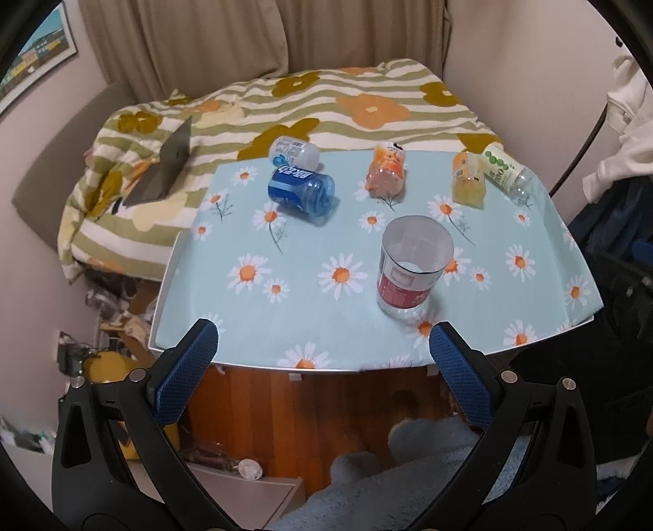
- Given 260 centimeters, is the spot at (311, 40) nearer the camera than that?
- Yes.
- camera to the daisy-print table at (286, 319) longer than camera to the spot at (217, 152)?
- No.
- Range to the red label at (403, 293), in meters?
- Roughly 0.232 meters.
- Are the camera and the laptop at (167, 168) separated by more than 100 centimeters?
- No.
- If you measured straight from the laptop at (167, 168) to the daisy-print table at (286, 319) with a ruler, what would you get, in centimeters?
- Roughly 73.8 centimeters.
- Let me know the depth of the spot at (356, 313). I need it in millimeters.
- Roughly 304 millimeters.
